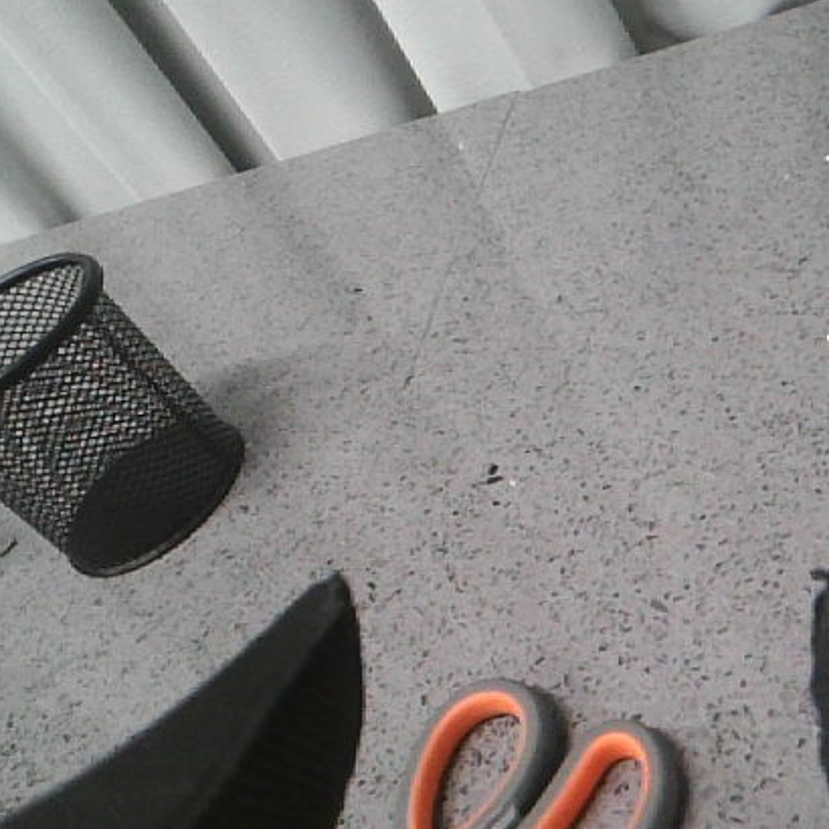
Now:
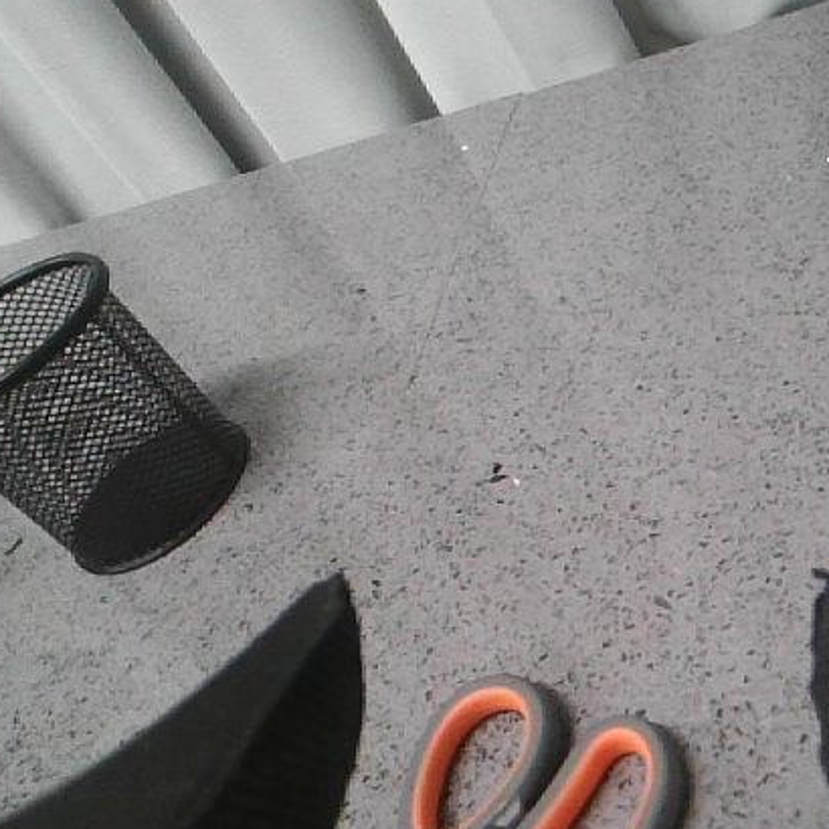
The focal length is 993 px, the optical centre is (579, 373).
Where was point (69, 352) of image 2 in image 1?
[63, 353]
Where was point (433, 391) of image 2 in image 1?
[430, 391]
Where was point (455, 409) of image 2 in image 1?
[452, 410]
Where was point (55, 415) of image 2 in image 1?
[49, 416]
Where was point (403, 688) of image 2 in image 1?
[398, 691]
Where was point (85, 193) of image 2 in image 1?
[81, 192]
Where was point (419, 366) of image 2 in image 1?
[415, 367]
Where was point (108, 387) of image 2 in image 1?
[102, 388]
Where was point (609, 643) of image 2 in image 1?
[606, 647]
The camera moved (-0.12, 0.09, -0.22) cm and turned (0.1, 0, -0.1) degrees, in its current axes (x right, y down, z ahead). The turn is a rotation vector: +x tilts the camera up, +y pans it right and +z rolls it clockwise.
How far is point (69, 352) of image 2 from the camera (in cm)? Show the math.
Same point in image 1: (63, 353)
Lens distortion: small
With the camera's turn undone = (63, 353) rotated by (-0.1, 0, 0.1) degrees = (63, 354)
Shift in x = 63 - 69 = -6 px, too small to triangulate
Depth by eye ~ 36.5 cm
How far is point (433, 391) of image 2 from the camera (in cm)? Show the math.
Same point in image 1: (430, 391)
Lens distortion: small
With the camera's turn undone = (430, 391) rotated by (-0.1, 0, 0.1) degrees = (430, 392)
Shift in x = 430 - 433 = -3 px, too small to triangulate
Depth by eye ~ 41.7 cm
